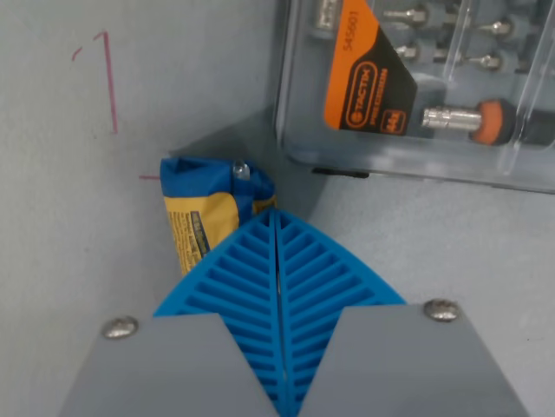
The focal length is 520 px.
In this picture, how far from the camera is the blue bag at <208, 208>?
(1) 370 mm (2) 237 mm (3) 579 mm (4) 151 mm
4
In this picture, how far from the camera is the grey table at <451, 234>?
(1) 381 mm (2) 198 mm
2
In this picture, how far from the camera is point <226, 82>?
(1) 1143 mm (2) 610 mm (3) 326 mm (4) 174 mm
4
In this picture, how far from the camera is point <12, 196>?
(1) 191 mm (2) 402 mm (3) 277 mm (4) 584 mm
1
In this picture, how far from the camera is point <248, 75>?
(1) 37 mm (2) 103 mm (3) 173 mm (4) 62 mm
3
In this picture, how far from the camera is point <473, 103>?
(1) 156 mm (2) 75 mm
1
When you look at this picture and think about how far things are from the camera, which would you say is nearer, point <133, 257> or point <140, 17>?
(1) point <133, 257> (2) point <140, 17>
2
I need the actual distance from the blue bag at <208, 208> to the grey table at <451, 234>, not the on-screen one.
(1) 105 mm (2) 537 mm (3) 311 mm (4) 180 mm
1
